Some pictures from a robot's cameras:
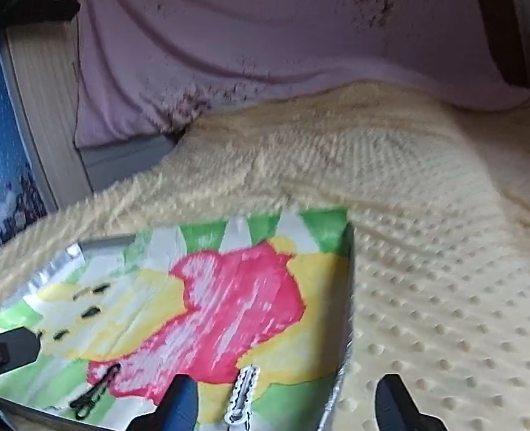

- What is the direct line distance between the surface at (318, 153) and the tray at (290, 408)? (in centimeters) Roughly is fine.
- 58 cm
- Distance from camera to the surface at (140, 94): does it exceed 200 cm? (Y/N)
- N
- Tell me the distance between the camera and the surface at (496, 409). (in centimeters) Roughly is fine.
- 15 cm
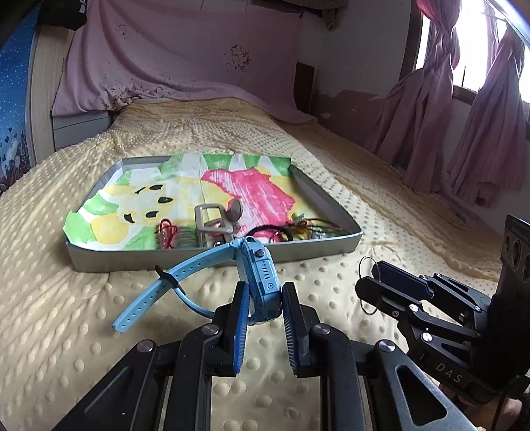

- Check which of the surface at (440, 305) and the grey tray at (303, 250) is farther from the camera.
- The grey tray at (303, 250)
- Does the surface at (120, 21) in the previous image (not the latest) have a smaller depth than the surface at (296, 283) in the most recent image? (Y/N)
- N
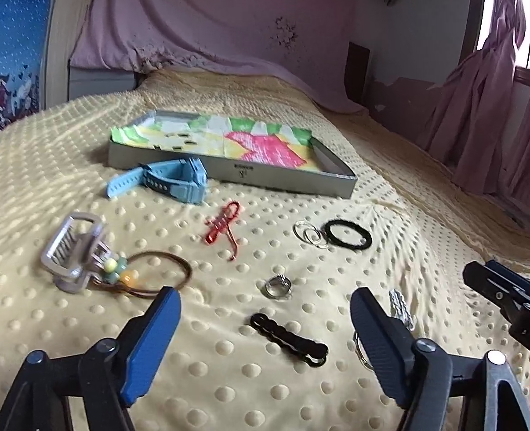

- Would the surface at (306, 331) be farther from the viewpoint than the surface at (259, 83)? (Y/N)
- N
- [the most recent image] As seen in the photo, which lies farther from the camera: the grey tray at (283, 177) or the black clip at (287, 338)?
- The grey tray
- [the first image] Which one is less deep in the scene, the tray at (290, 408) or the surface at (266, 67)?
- The tray at (290, 408)
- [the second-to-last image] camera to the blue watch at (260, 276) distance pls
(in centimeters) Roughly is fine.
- 12 cm
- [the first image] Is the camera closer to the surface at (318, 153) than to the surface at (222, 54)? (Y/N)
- Y
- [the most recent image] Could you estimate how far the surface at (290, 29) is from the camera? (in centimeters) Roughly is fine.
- 148 cm
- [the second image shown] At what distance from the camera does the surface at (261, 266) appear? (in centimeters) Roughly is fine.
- 12 cm
